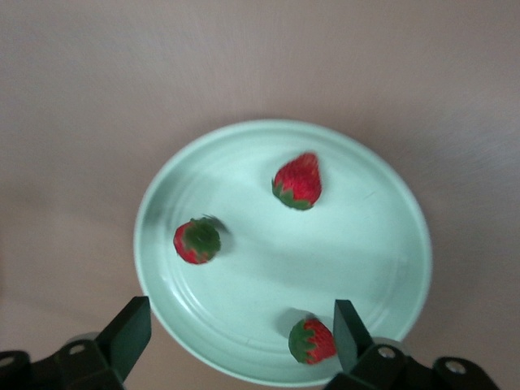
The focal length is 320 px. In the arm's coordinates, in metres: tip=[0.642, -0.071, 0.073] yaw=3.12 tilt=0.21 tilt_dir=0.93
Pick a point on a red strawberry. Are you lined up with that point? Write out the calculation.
Red strawberry: at (296, 183)
Where the gripper would land: (261, 255)
Error right in the picture ≈ 0.027 m
Error up in the picture ≈ 0.061 m
Picture right, in the arm's axes = (cos(yaw), sin(yaw)) = (cos(3.12), sin(3.12)) = (-1.000, 0.022)
Picture up, in the arm's axes = (-sin(yaw), cos(yaw)) = (-0.022, -1.000)
Move = error right × picture right + error up × picture up = 0.027 × (-1.000, 0.022) + 0.061 × (-0.022, -1.000) = (-0.028, -0.060) m
Goal = tip + move = (0.642, -0.071) + (-0.028, -0.060) = (0.614, -0.131) m
Distance to move = √((-0.028)² + (-0.060)²) = 0.066 m
Lined up (within 0.02 m)? 0.066 ≥ 0.02, so no
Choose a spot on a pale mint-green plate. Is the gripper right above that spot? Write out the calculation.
Pale mint-green plate: at (358, 248)
Where the gripper would land: (261, 255)
Error right in the picture ≈ 0.071 m
Error up in the picture ≈ 0.010 m
Picture right, in the arm's axes = (cos(yaw), sin(yaw)) = (cos(3.12), sin(3.12)) = (-1.000, 0.022)
Picture up, in the arm's axes = (-sin(yaw), cos(yaw)) = (-0.022, -1.000)
Move = error right × picture right + error up × picture up = 0.071 × (-1.000, 0.022) + 0.010 × (-0.022, -1.000) = (-0.071, -0.008) m
Goal = tip + move = (0.642, -0.071) + (-0.071, -0.008) = (0.571, -0.079) m
Distance to move = √((-0.071)² + (-0.008)²) = 0.071 m
Lined up (within 0.02 m)? 0.071 ≥ 0.02, so no
